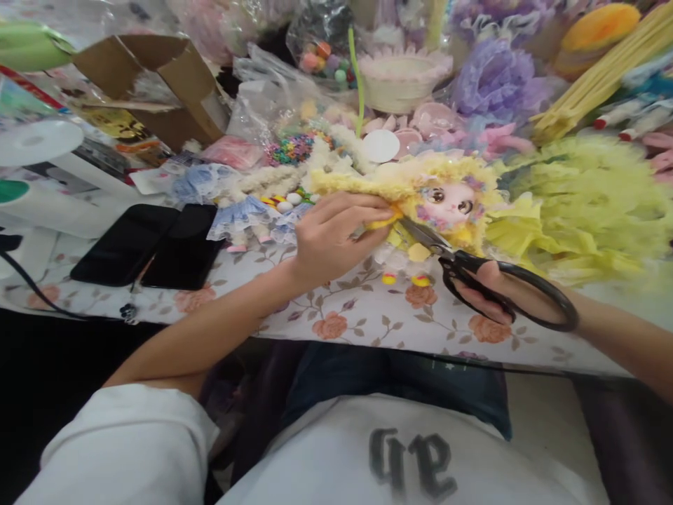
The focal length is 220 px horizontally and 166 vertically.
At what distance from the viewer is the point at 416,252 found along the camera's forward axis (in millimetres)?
202

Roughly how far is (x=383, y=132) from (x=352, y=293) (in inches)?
11.73

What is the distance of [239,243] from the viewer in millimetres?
312

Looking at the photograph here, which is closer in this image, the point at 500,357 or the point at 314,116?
the point at 500,357

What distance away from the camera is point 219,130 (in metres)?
0.374

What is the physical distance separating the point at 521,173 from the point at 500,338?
0.297m

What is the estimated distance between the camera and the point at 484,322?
23.8cm

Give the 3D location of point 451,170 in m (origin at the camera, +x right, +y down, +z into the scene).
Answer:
(0.090, -0.085, 0.163)

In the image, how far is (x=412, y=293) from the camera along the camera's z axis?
262 mm

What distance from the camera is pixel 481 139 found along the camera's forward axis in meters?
0.281

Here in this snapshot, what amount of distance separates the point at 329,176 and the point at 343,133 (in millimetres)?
156

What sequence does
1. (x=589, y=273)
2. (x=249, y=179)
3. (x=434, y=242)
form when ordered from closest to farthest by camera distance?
(x=434, y=242) → (x=589, y=273) → (x=249, y=179)

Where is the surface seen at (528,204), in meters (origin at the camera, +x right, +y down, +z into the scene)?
(0.232, -0.077, 0.240)

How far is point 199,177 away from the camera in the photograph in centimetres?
32.0

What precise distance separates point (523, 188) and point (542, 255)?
130 mm

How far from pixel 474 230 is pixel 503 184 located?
0.188 meters

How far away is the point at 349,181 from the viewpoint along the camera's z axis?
0.613 feet

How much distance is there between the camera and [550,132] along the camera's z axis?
10.55 inches

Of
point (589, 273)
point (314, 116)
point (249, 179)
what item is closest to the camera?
point (589, 273)

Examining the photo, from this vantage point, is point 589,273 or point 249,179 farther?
point 249,179

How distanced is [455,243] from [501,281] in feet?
0.239

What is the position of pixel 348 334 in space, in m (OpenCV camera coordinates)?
(0.015, 0.127, 0.259)
